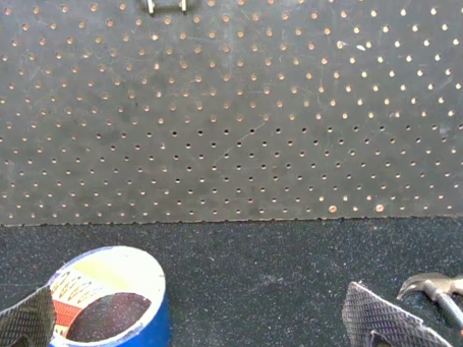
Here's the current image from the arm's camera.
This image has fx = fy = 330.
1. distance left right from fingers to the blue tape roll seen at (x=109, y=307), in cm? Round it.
Left: 8 centimetres.
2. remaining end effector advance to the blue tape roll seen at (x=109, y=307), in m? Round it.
0.12 metres.
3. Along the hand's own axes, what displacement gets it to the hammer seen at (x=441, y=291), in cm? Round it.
Right: 19 centimetres; down: 12 centimetres; forward: 12 centimetres.
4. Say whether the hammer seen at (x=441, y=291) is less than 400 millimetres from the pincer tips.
Yes.
